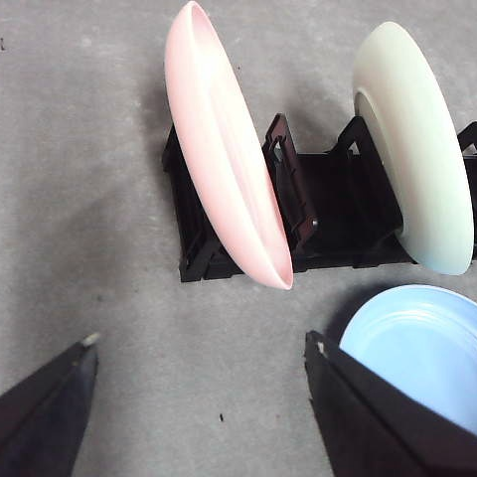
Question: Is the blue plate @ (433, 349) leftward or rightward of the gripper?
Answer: right

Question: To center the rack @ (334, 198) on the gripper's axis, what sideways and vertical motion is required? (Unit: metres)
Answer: right by 0.122m, then down by 0.041m

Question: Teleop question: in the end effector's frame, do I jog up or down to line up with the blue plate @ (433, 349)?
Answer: down

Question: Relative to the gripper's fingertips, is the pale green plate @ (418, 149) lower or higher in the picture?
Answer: higher

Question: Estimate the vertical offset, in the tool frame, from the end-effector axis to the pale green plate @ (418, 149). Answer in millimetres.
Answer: up by 26mm

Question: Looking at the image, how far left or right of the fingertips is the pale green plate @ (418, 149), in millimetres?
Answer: right by 128mm

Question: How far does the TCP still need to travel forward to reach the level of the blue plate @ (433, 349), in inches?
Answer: roughly 8.7in

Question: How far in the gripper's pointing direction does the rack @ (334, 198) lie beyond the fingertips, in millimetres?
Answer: roughly 302mm

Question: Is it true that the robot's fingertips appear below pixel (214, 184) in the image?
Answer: yes

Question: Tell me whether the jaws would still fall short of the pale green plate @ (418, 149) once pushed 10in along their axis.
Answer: no

